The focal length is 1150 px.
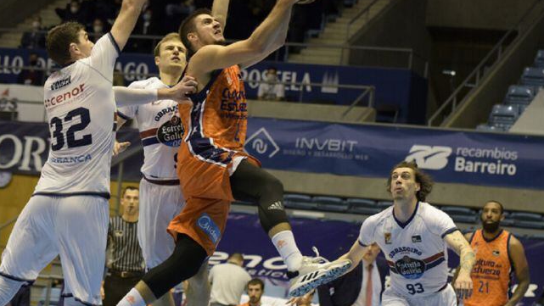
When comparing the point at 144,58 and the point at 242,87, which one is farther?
the point at 144,58

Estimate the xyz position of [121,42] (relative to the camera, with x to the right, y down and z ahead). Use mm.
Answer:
(-1026, -753, 7844)

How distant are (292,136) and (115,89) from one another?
12.5 metres

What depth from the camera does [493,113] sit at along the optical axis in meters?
22.3

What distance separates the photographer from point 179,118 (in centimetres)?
886

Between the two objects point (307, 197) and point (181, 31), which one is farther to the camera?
point (307, 197)

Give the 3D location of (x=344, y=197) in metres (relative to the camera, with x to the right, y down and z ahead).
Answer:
(1.30, 0.79, 20.61)

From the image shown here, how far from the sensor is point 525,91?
22958 mm

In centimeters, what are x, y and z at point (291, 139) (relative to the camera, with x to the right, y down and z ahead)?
(35, -24, 2045)

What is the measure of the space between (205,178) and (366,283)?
18.4ft

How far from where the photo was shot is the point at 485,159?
19636 mm

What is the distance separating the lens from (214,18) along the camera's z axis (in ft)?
26.5

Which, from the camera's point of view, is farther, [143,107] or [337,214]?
[337,214]

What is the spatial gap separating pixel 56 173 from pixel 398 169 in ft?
11.6

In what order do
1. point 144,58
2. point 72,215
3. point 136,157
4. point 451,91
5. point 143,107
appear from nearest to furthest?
point 72,215 → point 143,107 → point 136,157 → point 144,58 → point 451,91

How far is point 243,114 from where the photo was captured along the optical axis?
311 inches

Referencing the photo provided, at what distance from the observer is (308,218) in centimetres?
1883

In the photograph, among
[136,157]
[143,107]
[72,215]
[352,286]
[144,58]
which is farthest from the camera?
[144,58]

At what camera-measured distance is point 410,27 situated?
27557mm

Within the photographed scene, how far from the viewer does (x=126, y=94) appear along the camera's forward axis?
8042mm

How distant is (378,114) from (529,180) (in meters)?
4.25

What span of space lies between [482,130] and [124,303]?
13.0 meters

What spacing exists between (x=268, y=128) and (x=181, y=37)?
12.3 m
